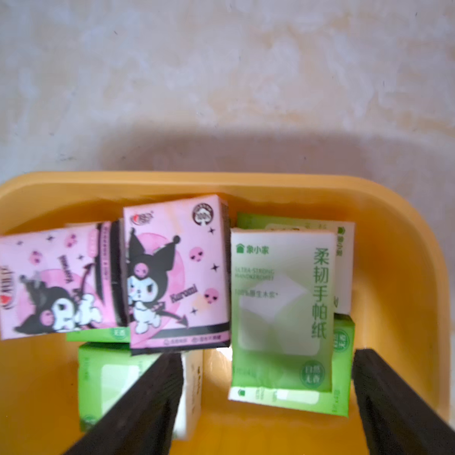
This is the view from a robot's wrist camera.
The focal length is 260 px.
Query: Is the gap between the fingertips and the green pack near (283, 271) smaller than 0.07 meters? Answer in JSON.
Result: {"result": true}
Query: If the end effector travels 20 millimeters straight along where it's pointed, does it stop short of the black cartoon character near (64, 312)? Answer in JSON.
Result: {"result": true}
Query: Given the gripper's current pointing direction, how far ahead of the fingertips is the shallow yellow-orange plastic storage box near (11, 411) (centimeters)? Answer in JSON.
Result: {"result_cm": 2.5}
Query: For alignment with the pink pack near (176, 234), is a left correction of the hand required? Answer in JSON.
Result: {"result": true}
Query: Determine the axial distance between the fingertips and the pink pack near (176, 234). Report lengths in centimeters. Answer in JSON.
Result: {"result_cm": 5.2}
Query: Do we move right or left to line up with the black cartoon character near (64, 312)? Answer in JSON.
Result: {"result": "left"}
